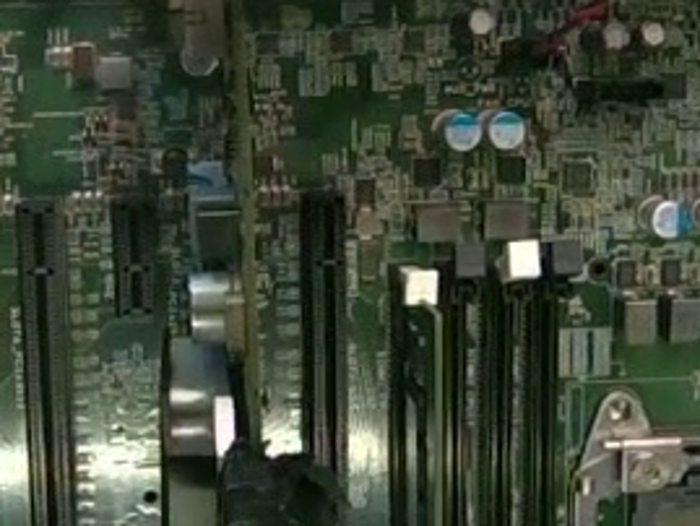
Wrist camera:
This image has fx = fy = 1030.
**Question:** The surface at (589, 100) is it farther from camera than the surface at (232, 376)? Answer yes or no.
**Answer:** Yes.

**Question:** how far is it the surface at (539, 121) to the surface at (370, 389)
In centimetres, please.
**Answer:** ~7.0 centimeters.

**Question:** Need depth of the surface at (607, 318) from the camera. In centimetres, please.
**Answer:** ~24.1 centimeters.

